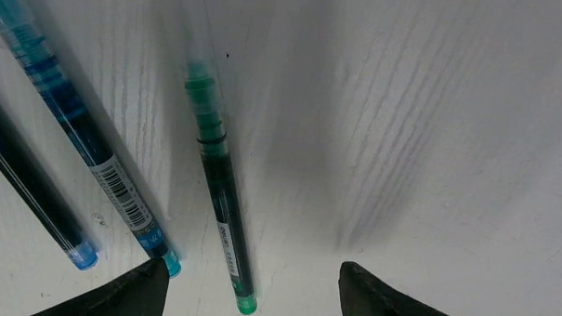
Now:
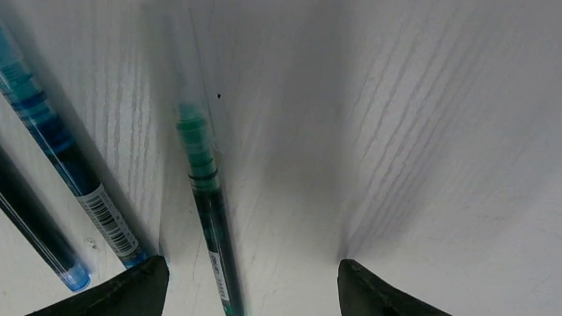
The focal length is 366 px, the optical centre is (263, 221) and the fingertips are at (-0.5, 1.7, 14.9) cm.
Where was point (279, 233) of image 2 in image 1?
[288, 204]
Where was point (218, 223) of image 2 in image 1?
[227, 192]
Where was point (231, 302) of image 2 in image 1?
[241, 278]
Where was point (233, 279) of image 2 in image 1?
[243, 253]
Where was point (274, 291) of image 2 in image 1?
[284, 267]
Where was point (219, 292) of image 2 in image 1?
[228, 267]
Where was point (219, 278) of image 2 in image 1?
[229, 251]
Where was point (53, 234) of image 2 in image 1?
[60, 209]
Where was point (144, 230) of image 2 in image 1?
[155, 203]
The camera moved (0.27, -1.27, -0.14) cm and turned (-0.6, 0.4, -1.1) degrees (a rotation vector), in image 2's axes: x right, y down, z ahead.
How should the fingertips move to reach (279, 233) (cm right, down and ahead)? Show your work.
Same point in image 1: (288, 204)
Lens distortion: small
With the camera's turn undone = (288, 204) rotated by (0.6, -0.4, 1.1) degrees = (286, 201)
Parallax in y = 201 - 233 = -32 px
Pixels from centre = 201 - 221 = -20 px
Depth = (focal length * move down - pixels from centre * move ahead) / parallax = (366 * (-1.27) - (-20) * (-0.14)) / (-32) = (-464.82 - 2.8) / (-32) = -467.62 / (-32) = 14.6 cm
Right of the camera = (x - centre x) * depth / focal length = (279 - 263) * 14.6 / 366 = 0.6 cm
Down from the camera = (y - centre y) * depth / focal length = (233 - 221) * 14.6 / 366 = 0.5 cm
Offset = (right, down, depth) - fingertips = (0.6, 0.5, 14.6) - (-0.5, 1.7, 14.9) = (1.1, -1.2, -0.3) cm
Between the fingers? maybe
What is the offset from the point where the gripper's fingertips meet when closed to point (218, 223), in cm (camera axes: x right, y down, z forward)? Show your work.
Same point in image 1: (227, 192)
Lens distortion: small
With the camera's turn undone = (227, 192) rotated by (0.6, -0.4, 1.1) degrees = (225, 187)
Parallax in y = 187 - 223 = -36 px
Pixels from centre = 187 - 221 = -34 px
Depth = (focal length * move down - pixels from centre * move ahead) / parallax = (366 * (-1.27) - (-34) * (-0.14)) / (-36) = (-464.82 - 4.76) / (-36) = -469.58 / (-36) = 13.0 cm
Right of the camera = (x - centre x) * depth / focal length = (218 - 263) * 13.0 / 366 = -1.6 cm
Down from the camera = (y - centre y) * depth / focal length = (223 - 221) * 13.0 / 366 = 0.1 cm
Offset = (right, down, depth) - fingertips = (-1.6, 0.1, 13.0) - (-0.5, 1.7, 14.9) = (-1.1, -1.6, -1.9) cm
Between the fingers? no
